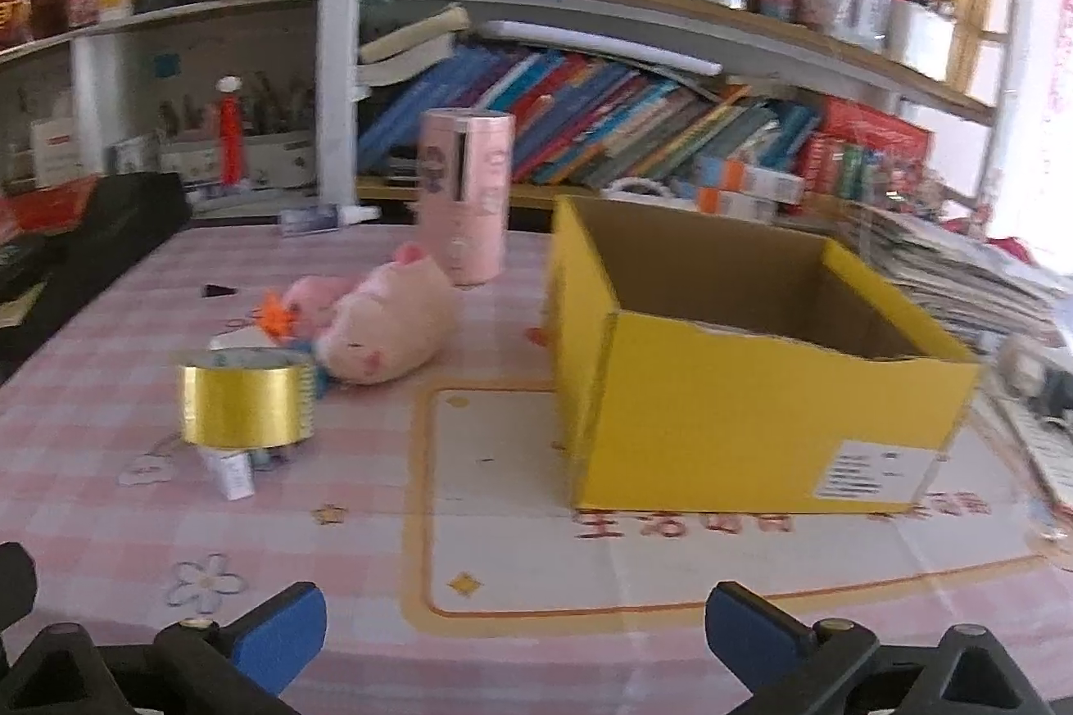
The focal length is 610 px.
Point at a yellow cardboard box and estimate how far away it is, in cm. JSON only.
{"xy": [736, 367], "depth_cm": 28.0}
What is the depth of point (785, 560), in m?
0.32
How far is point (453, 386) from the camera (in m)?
0.43
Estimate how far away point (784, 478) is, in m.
0.32
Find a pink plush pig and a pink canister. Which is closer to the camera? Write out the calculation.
Pink plush pig: pixel (400, 314), depth ≈ 39.4 cm
Pink canister: pixel (463, 160), depth ≈ 49.7 cm
Compare the depths: 39.4 < 49.7
Answer: pink plush pig
